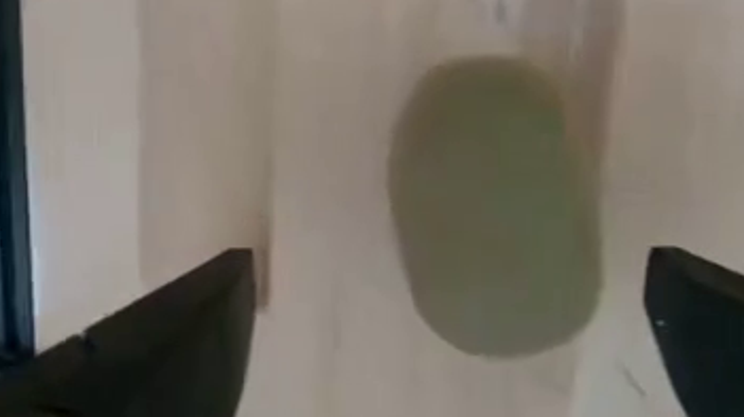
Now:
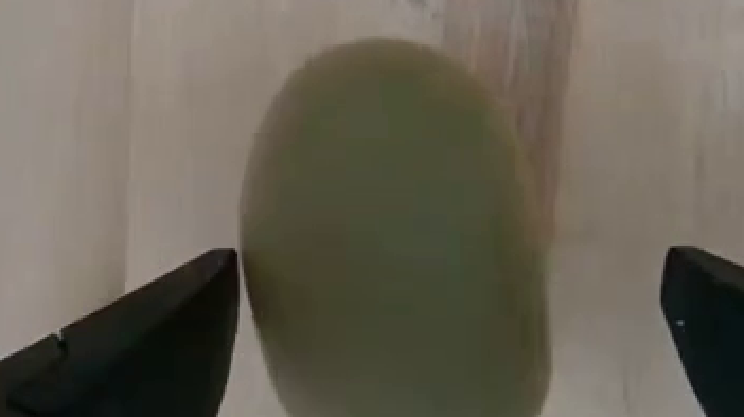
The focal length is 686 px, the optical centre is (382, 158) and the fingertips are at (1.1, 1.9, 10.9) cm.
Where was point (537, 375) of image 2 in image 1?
[598, 283]
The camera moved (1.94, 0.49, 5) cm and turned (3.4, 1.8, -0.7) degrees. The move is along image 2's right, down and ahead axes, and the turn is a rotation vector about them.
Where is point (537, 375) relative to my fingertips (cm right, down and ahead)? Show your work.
Same point in image 1: (598, 283)
Lens distortion: small
Without the rotation = (598, 283) rotated by (-3.4, -1.8, 0.7) degrees = (575, 327)
Parallax in y = 327 - 375 = -48 px
Pixels from centre = 327 - 158 = 169 px
Depth = (focal length * move down - pixels from centre * move ahead) / parallax = (686 * 0.49 - 169 * 5) / (-48) = (336.14 - 845) / (-48) = -508.86 / (-48) = 10.6 cm
Right of the camera = (x - centre x) * depth / focal length = (537 - 382) * 10.6 / 686 = 2.4 cm
Down from the camera = (y - centre y) * depth / focal length = (375 - 158) * 10.6 / 686 = 3.4 cm
From the fingertips = (right, down, depth) - fingertips = (2.4, 3.4, 10.6) - (1.1, 1.9, 10.9) = (1.3, 1.5, -0.3) cm
Would the fingertips close on that exact spot? maybe
